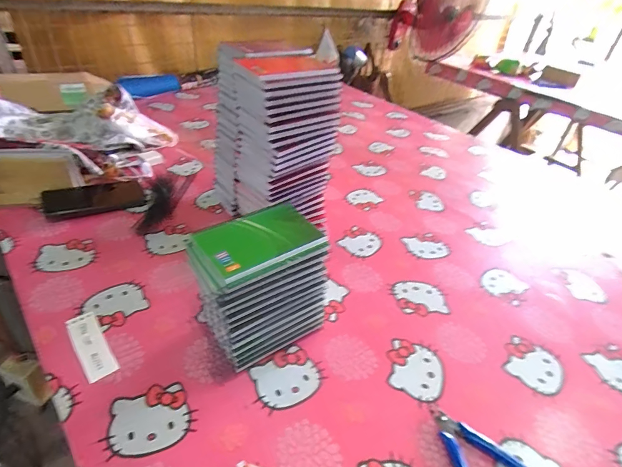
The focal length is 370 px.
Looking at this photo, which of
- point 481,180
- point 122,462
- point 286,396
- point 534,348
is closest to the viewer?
point 122,462

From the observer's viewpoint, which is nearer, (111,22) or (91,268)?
(91,268)

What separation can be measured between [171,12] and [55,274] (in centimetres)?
108.4

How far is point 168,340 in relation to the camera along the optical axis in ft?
1.55

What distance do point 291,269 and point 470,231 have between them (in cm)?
48.3

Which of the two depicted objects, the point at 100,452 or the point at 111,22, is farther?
the point at 111,22

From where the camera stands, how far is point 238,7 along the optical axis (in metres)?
1.34

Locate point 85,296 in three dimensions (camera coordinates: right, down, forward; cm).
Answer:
(-31.5, 8.8, 50.8)

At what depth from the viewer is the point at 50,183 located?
0.68m

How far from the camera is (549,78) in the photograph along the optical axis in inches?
76.73

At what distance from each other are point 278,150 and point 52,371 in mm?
390

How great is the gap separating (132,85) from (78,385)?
0.97 metres

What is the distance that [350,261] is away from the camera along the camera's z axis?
24.62 inches

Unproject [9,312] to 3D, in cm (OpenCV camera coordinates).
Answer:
(-61.1, 16.0, 73.6)

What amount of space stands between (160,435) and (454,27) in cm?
196.1

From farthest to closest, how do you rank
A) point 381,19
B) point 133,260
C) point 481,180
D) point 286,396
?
point 381,19 → point 481,180 → point 133,260 → point 286,396

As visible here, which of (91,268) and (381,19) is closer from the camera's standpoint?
(91,268)

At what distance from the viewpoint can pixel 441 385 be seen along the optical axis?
454 millimetres

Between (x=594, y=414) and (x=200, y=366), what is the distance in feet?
1.58

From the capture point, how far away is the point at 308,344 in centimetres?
48.4

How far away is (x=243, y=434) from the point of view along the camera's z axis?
38.9 centimetres

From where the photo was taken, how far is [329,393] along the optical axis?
433 mm

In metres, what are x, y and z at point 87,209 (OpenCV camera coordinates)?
(-0.395, -0.042, 0.645)
